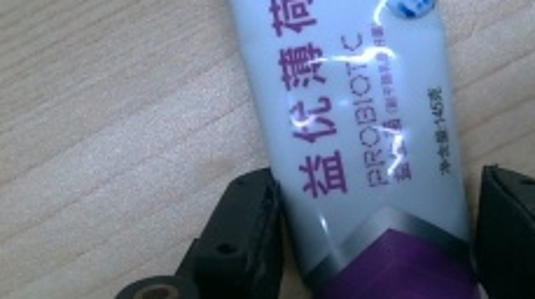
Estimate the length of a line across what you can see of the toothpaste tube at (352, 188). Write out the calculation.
True size ≈ 3.0 cm
Edge pixels: (282, 198), (460, 173)
Apparent size = √((460 − 282)² + (198 − 173)²) = 180 px
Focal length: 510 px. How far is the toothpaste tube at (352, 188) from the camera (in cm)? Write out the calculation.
Depth = focal length × true size / apparent size = 510 × 3.0 / 180 = 8.5 cm
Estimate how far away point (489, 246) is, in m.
0.085
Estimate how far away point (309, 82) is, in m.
0.082
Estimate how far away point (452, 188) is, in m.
0.085
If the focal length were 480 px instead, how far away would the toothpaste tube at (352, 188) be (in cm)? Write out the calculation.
Depth = focal length × true size / apparent size = 480 × 3.0 / 180 = 8.0 cm
